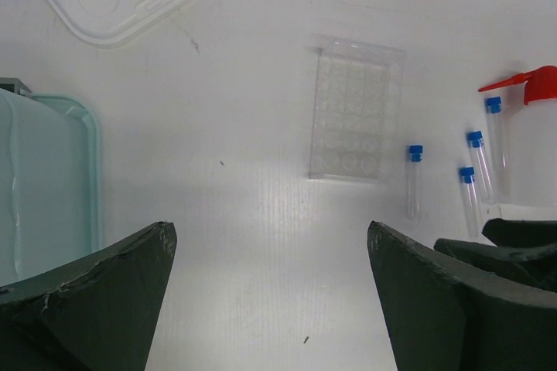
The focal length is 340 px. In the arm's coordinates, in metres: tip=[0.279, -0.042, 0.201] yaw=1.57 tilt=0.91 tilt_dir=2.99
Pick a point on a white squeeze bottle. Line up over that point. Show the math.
White squeeze bottle: at (542, 169)
Going straight down, the gripper lands at: (236, 211)
Gap right in the picture ~ 0.310 m
Gap up in the picture ~ 0.044 m
Picture right, in the arm's axes = (cos(yaw), sin(yaw)) = (cos(1.57), sin(1.57)) = (0.001, 1.000)
Picture up, in the arm's axes = (-sin(yaw), cos(yaw)) = (-1.000, 0.001)
Move = gap right * picture right + gap up * picture up = 0.310 * (0.001, 1.000) + 0.044 * (-1.000, 0.001) = (-0.044, 0.310) m
Target = tip + move = (0.279, -0.042) + (-0.044, 0.310) = (0.235, 0.268) m
Distance to move = sqrt((-0.044)**2 + 0.310**2) = 0.313 m
Lined up before the move (within 0.02 m)? 0.313 >= 0.02, so no
